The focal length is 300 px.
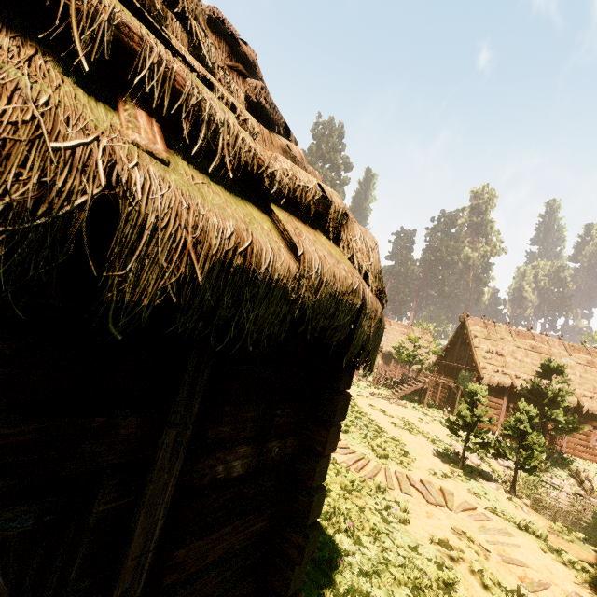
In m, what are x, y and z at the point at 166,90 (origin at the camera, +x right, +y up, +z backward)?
(-0.61, 0.96, -1.37)

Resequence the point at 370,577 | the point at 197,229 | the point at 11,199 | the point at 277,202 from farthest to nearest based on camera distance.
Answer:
the point at 370,577 → the point at 277,202 → the point at 197,229 → the point at 11,199

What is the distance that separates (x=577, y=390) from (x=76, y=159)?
91.4 ft

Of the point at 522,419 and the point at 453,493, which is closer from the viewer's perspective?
the point at 453,493

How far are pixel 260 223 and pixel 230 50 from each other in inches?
119

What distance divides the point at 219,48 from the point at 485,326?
87.3ft

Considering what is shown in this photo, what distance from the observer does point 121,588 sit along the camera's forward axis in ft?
6.13

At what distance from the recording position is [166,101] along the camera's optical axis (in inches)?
54.2

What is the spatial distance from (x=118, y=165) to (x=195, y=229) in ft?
1.07

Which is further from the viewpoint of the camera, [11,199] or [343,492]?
[343,492]

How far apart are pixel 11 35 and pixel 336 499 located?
8385 millimetres

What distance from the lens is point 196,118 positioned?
1.55 metres

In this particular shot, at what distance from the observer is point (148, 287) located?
1.10 m

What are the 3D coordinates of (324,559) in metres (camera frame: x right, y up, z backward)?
(0.42, -4.28, -4.90)

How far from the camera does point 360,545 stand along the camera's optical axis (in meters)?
5.53

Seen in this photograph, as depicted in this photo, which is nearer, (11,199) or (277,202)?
(11,199)

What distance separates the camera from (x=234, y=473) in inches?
104

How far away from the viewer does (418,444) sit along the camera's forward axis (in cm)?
1413

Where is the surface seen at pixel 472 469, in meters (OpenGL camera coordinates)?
(7.78, -7.66, -13.35)

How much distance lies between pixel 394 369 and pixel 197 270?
139 ft

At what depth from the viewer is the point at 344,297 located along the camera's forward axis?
2.24 meters

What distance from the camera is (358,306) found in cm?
249

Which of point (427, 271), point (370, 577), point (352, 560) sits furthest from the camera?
point (427, 271)
